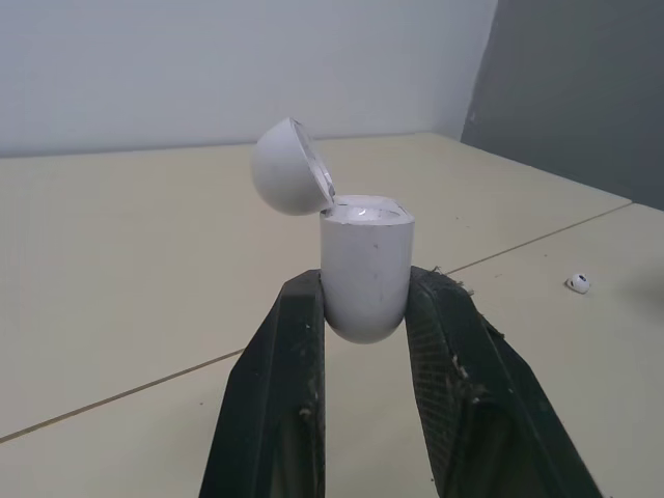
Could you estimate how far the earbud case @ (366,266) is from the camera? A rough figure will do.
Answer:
Estimated at 0.08 m.
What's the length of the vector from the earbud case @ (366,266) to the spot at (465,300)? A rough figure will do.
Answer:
About 0.02 m.
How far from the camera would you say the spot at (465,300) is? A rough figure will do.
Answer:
The camera is 0.07 m from the spot at (465,300).
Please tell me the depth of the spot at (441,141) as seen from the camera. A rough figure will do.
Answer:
It's 0.82 m away.
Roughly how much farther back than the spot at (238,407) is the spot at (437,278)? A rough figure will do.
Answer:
The spot at (437,278) sits 0.02 m further back.
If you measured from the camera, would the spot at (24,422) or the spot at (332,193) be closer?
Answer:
The spot at (332,193), it seems.
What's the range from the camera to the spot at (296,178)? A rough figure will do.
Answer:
I'd estimate 0.08 m.
